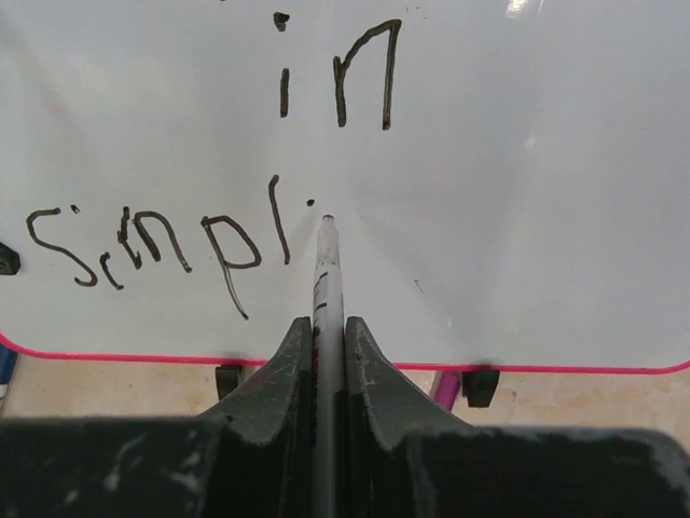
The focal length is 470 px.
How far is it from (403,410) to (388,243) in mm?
145

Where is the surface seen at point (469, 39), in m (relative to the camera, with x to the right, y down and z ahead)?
(0.042, -0.074, 0.157)

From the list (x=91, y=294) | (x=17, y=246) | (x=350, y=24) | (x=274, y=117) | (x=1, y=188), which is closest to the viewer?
(x=350, y=24)

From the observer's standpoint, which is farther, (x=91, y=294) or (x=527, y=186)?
(x=91, y=294)

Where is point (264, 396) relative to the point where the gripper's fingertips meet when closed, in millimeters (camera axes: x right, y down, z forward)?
(-10, 2, -68)

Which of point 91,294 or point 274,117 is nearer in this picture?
point 274,117

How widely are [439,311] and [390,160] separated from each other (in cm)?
9.5

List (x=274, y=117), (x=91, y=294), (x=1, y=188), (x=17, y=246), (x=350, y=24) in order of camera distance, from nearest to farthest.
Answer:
(x=350, y=24) < (x=274, y=117) < (x=1, y=188) < (x=17, y=246) < (x=91, y=294)

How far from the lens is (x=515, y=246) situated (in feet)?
0.713

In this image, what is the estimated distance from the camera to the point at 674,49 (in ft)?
0.520

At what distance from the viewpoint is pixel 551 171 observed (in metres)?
0.191

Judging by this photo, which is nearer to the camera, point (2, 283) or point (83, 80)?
point (83, 80)

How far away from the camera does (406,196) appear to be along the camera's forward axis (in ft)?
0.652

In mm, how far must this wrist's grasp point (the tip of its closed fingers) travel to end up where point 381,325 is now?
108

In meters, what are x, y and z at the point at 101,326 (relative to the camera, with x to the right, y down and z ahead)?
(-0.134, 0.037, 0.255)

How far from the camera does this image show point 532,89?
168 mm

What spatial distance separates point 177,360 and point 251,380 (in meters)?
0.207

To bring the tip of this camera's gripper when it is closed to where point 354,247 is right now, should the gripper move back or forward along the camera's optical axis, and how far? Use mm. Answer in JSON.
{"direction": "forward", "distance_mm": 69}

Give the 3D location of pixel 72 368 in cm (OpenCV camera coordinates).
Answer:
(-17.1, 6.9, 29.1)

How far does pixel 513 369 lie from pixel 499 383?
28 mm

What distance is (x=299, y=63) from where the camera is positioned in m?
0.162

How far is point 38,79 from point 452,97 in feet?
0.487

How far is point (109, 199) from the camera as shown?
0.653 ft

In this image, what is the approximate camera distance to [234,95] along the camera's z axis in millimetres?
169

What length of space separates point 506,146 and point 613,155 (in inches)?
1.78

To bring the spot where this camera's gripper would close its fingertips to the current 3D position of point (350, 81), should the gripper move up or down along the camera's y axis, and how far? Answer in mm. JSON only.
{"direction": "up", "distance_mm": 85}

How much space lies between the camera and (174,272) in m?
0.228
